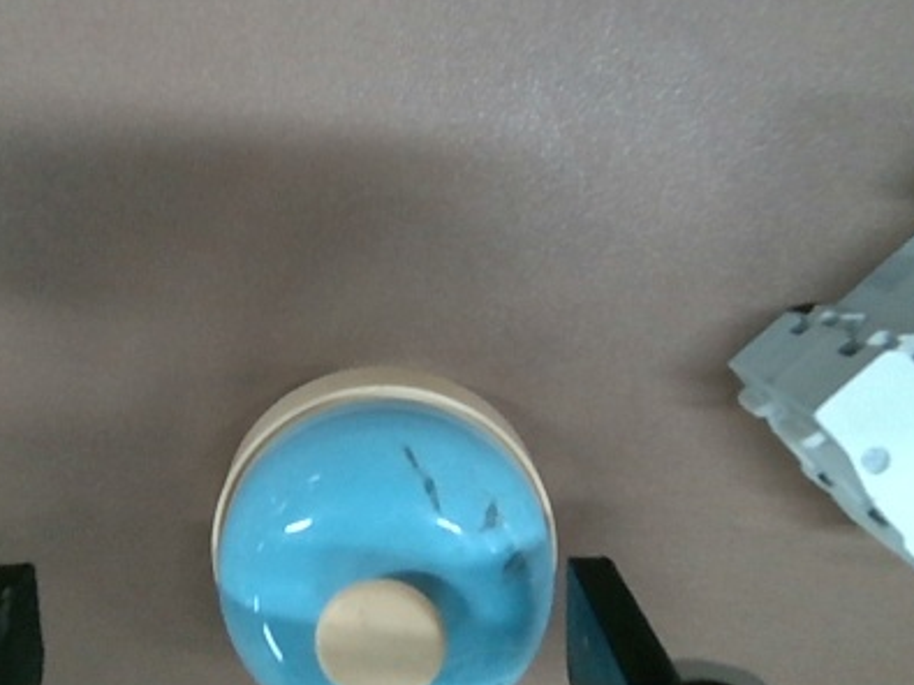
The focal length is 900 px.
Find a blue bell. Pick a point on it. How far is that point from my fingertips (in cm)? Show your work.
Where the fingertips would meet: at (302, 577), depth ≈ 16.4 cm
Blue bell: at (385, 591), depth ≈ 13.6 cm
Ahead = object depth − fingertip depth = 13.6 − 16.4 = -2.8 cm
Right of the fingertips ≈ 1.4 cm
Down from the fingertips ≈ -0.8 cm
Total distance = √(ahead² + right² + down²) = √((-2.8)² + 1.4² + (-0.8)²) = 3.2 cm
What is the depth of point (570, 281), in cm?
16.7
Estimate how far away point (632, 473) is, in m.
0.17
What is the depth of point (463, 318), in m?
0.17
